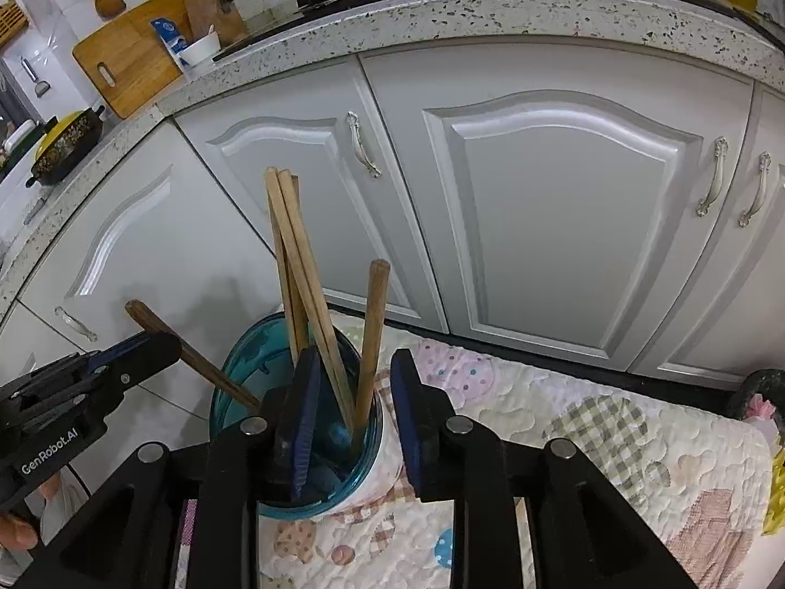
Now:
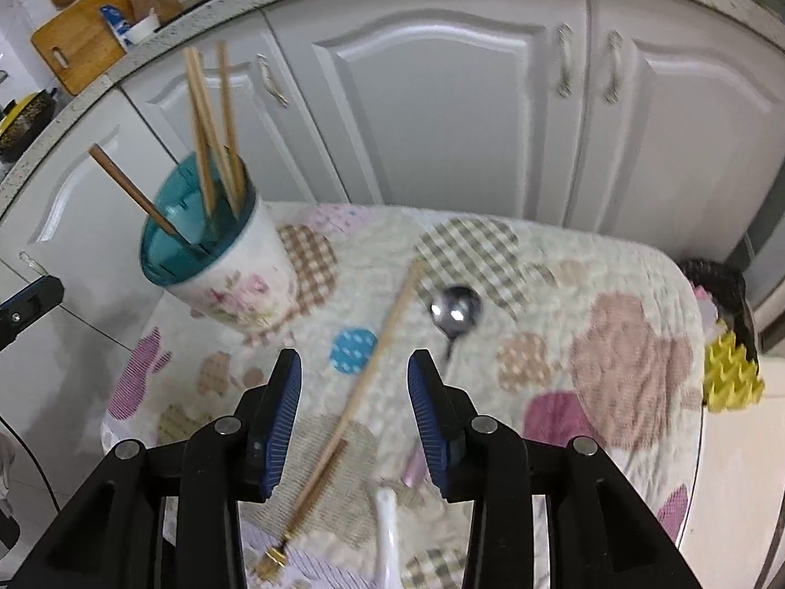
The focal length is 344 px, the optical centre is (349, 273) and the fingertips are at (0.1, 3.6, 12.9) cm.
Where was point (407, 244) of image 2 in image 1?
[535, 426]
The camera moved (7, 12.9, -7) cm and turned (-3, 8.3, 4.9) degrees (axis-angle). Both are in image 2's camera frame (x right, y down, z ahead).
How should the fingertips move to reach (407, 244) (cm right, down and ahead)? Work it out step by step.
In image 1: (535, 426)
Lens distortion: too large to triangulate
Estimated depth ≈ 32.4 cm
Right of the camera = (x − centre x) × depth / focal length = (407 − 349) × 32.4 / 344 = 5.5 cm
Down from the camera = (y − centre y) × depth / focal length = (244 − 273) × 32.4 / 344 = -2.7 cm
Offset = (right, down, depth) − fingertips = (5.5, -2.7, 32.4) − (0.1, 3.6, 12.9) = (5.4, -6.3, 19.5) cm
Would closing now pinch that exact spot? no
